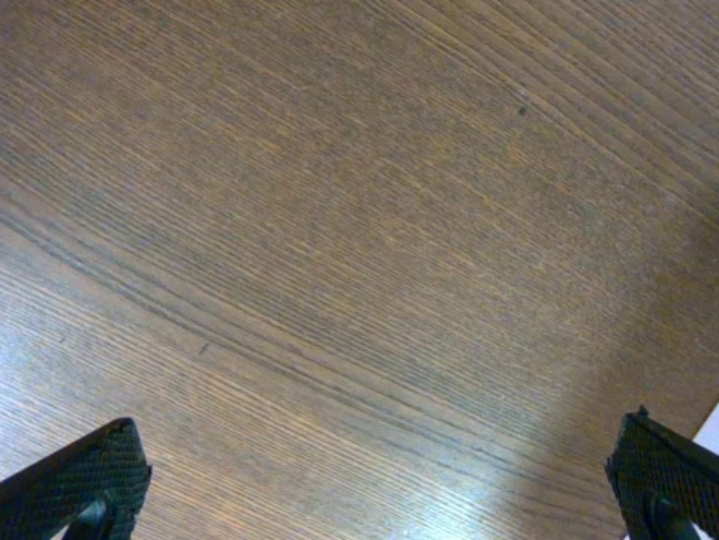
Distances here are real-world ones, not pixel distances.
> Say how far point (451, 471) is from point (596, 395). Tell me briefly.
Best guess: 8.2cm.
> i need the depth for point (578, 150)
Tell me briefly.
Maybe 21.9cm.
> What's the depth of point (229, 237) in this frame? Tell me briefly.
That's 21.9cm.
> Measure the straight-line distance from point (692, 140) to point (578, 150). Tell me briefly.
I'd say 5.6cm.
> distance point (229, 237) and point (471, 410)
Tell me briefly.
Around 14.0cm, point to point.
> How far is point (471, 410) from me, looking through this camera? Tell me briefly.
Maybe 23.4cm.
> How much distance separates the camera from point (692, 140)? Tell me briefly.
It's roughly 22.0cm from the lens.
